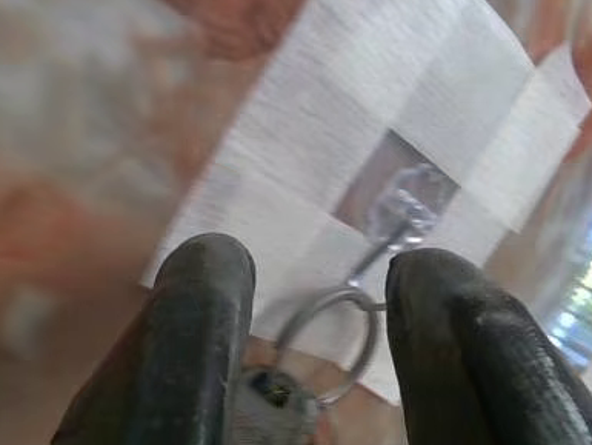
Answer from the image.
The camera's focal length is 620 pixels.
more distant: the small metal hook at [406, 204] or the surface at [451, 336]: small metal hook at [406, 204]
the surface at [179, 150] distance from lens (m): 0.111
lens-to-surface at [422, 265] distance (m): 0.109
